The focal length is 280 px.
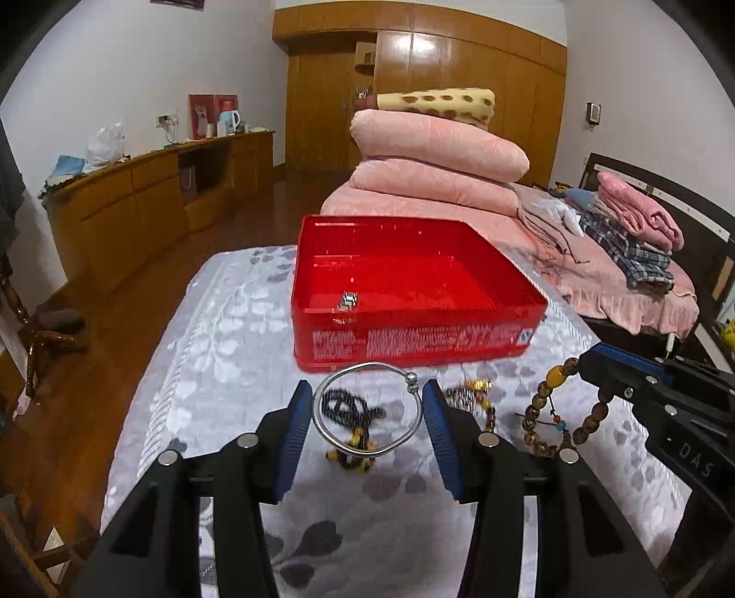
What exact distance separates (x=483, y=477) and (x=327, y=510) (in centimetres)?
13.0

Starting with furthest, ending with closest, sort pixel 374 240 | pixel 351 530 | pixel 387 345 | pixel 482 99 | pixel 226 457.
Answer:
pixel 482 99, pixel 374 240, pixel 387 345, pixel 351 530, pixel 226 457

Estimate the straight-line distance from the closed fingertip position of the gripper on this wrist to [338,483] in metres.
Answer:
0.088

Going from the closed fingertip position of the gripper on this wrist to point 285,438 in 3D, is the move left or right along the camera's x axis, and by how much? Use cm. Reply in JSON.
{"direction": "left", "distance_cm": 2.6}

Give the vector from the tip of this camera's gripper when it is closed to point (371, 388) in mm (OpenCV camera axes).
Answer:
(4, 29, 104)

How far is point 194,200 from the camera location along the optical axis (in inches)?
60.11

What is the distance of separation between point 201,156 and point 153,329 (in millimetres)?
1448

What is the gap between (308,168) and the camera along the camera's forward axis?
11.604 feet

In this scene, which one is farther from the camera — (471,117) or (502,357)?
(471,117)

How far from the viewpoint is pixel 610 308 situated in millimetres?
767

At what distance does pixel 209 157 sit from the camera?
169.7cm

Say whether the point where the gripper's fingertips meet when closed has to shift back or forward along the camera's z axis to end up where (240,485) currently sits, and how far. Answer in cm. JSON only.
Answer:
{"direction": "back", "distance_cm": 7.5}

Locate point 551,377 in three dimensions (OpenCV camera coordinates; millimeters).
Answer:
(116, 41, 148)

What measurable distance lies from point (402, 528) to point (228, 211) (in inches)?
89.83

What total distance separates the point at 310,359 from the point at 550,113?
3.851 meters

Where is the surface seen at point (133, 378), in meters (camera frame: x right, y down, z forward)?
(-0.838, 0.233, 0.730)

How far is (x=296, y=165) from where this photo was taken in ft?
11.589

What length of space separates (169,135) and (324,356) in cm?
237.6

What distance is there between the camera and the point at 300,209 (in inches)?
81.90

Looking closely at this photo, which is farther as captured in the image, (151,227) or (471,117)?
(151,227)

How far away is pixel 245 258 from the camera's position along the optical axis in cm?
39.7

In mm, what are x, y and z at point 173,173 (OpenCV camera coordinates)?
(-1157, -830, 1229)

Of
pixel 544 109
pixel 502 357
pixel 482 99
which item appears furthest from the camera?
pixel 544 109

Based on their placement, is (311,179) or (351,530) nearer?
(351,530)

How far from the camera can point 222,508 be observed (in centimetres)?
4.7

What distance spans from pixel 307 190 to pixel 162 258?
1.677m

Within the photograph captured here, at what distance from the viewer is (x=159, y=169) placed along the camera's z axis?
3.648 ft
